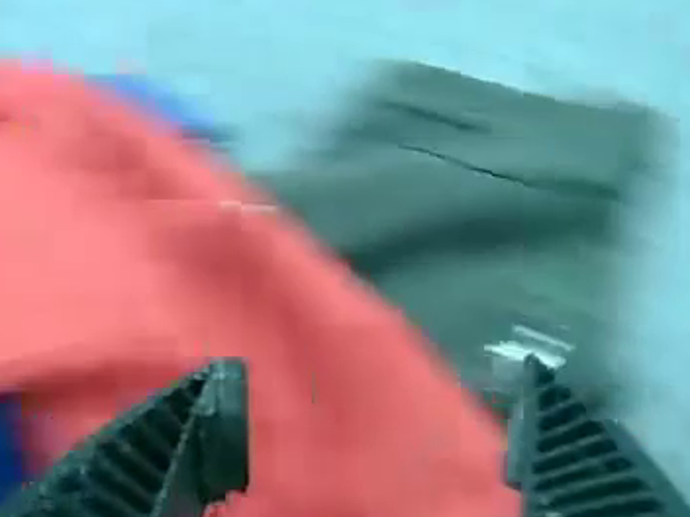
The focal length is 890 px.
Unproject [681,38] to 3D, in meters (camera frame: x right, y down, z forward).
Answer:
(0.122, -0.080, 0.332)

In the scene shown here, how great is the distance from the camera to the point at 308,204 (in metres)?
0.296

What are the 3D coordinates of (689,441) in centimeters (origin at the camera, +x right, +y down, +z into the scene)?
(11.2, 6.0, 30.6)

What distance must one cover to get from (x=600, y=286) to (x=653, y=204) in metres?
0.037

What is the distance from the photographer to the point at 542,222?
0.307m

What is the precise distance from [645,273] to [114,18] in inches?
8.03

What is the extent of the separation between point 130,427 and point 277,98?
21.3 centimetres

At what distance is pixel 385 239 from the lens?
0.296 metres

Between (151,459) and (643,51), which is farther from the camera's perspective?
(643,51)

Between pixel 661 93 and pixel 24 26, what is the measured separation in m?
0.227

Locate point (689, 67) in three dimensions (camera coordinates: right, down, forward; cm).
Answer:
(12.4, -6.9, 33.0)

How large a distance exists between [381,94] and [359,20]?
0.029 m

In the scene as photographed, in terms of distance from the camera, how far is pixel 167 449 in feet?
0.358

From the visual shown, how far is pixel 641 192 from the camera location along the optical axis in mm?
317

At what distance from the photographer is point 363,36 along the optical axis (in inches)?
12.45

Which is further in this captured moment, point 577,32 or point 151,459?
point 577,32

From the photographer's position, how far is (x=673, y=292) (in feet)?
1.032

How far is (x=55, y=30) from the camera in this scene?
0.995 ft

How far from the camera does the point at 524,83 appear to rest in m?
0.321

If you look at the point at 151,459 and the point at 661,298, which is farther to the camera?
the point at 661,298

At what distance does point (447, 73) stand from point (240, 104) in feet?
0.243
